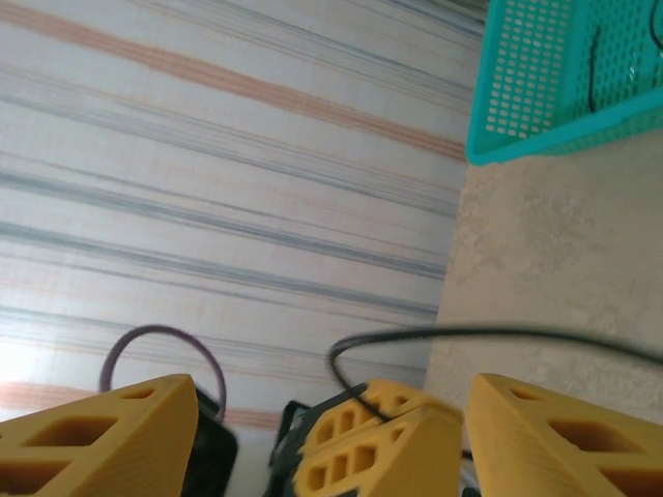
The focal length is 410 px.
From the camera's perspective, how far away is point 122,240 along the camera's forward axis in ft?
2.00

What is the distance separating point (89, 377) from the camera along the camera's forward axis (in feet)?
1.98

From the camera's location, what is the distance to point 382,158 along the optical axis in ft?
2.34

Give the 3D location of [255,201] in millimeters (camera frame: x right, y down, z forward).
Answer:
(-119, -72, 659)

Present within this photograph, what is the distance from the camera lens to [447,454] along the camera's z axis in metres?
0.13

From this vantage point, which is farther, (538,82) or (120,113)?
(120,113)

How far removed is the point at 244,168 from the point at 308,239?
154 millimetres

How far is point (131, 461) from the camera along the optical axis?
6.6 centimetres

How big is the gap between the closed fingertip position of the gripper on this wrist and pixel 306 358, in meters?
0.61

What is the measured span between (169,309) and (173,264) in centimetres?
6.9

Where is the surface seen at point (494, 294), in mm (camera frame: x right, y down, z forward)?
(222, 65, 545)

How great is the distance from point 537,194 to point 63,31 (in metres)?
0.69

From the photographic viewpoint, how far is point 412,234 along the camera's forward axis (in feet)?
2.39

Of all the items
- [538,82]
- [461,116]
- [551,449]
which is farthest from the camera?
[461,116]

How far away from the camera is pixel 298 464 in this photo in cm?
16.4

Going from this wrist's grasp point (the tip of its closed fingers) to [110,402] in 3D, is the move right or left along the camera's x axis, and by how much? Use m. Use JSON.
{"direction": "left", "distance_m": 0.042}

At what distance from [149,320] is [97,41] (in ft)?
1.38

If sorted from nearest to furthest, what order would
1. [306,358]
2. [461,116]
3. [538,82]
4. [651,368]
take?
[651,368] → [538,82] → [306,358] → [461,116]

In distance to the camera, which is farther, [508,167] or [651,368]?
[508,167]

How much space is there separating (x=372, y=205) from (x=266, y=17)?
35.1 centimetres

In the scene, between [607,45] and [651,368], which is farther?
[607,45]

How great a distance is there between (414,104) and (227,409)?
2.002 ft

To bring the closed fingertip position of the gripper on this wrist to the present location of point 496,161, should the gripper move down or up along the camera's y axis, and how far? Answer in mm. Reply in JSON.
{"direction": "up", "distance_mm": 123}

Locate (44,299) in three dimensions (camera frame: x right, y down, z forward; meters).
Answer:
(-0.412, 0.078, 0.584)

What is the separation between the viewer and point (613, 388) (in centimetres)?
36.5

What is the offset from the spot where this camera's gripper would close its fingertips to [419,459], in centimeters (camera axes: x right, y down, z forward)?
(2.8, 3.4, 3.5)

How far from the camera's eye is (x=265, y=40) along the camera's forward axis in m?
0.66
